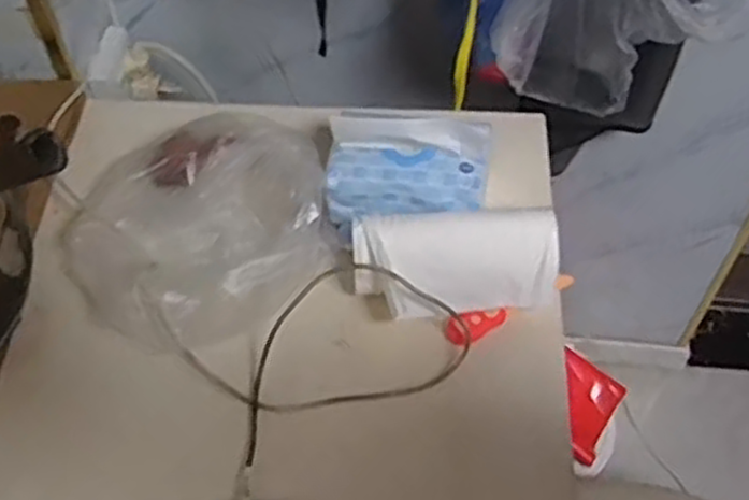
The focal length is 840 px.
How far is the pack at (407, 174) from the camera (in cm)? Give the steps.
Edge pixels: (325, 174), (488, 174)
Actual size: about 14.5 cm
Size in pixels = 488 - 325 = 163 px
Distance = focal length * actual size / size in pixels = 840 * 14.5 / 163 = 74.7 cm
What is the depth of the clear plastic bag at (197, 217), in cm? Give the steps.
Edge pixels: (61, 235), (334, 235)
Actual size: about 23.8 cm
Size in pixels = 334 - 61 = 273 px
Distance = focal length * actual size / size in pixels = 840 * 23.8 / 273 = 73.2 cm
